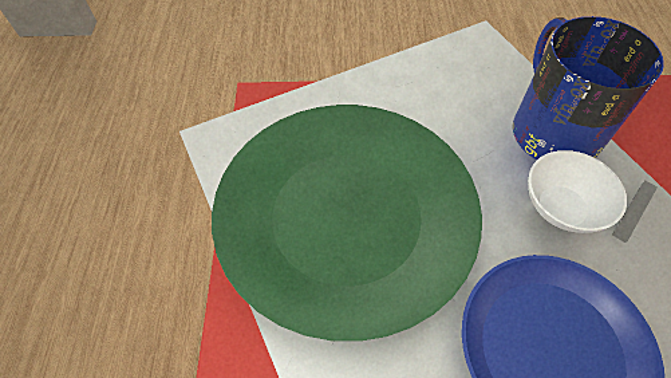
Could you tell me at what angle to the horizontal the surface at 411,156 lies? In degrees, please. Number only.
23

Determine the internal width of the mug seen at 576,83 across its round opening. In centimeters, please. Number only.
9

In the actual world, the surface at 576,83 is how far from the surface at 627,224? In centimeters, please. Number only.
15

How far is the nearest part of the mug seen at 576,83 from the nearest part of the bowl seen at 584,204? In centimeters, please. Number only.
1

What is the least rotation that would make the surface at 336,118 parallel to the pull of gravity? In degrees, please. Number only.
65

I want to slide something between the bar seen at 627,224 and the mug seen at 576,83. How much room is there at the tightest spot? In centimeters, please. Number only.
5

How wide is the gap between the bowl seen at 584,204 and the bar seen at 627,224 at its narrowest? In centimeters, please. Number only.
2

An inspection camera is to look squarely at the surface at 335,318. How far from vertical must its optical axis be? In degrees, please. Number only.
25

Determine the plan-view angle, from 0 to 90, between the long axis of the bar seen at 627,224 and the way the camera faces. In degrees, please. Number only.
42

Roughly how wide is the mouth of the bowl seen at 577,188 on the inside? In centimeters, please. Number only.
8

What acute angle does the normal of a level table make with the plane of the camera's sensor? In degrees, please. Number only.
58

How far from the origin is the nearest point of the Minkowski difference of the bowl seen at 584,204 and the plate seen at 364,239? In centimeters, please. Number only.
5

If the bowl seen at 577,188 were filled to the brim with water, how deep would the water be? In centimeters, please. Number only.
3

